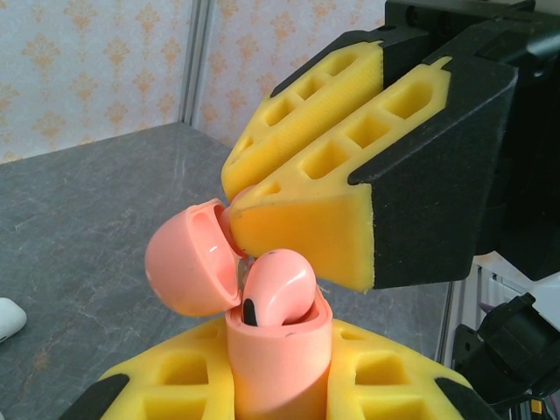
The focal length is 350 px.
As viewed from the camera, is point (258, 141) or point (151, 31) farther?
point (151, 31)

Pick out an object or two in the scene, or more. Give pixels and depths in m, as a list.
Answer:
- coral-pink charging case [281, 350]: 0.059 m

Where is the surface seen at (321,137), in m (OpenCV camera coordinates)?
(0.012, -0.019, 0.088)

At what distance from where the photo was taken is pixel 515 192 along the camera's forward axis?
0.095 m

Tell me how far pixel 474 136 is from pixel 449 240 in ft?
0.092

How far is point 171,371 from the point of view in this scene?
6.8cm

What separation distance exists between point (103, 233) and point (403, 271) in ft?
1.594

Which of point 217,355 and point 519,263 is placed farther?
point 519,263

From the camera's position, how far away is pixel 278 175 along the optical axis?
0.088 m

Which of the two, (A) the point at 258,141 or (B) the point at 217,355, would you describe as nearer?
(B) the point at 217,355

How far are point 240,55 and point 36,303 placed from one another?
0.634 meters

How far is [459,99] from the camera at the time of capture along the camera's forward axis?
7.0 centimetres

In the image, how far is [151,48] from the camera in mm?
724

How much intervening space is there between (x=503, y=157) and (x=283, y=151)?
0.059m

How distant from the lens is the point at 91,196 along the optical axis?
0.543 m

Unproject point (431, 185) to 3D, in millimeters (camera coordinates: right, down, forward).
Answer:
(34, -6, 74)

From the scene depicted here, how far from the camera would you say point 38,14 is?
51.8cm

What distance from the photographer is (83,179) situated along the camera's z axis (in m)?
0.571
